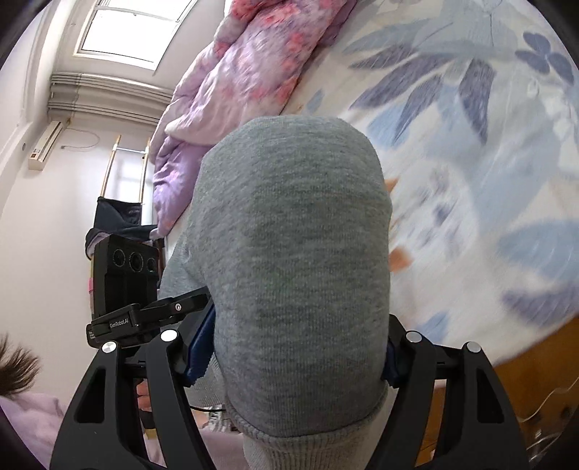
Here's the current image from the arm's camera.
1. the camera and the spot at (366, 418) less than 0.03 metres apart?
no
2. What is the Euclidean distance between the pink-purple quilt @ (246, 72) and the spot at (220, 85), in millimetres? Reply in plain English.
The pink-purple quilt @ (246, 72) and the spot at (220, 85) sit about 138 millimetres from each other.
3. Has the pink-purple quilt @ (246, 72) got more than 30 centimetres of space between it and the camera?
yes
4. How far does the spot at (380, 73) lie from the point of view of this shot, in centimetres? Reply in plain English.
The spot at (380, 73) is at a depth of 30.1 centimetres.
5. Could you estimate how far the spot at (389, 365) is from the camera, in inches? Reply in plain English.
In camera coordinates, the spot at (389, 365) has a depth of 2.8 inches.
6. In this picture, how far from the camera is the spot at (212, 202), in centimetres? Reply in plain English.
The estimated depth of the spot at (212, 202) from the camera is 8.7 centimetres.
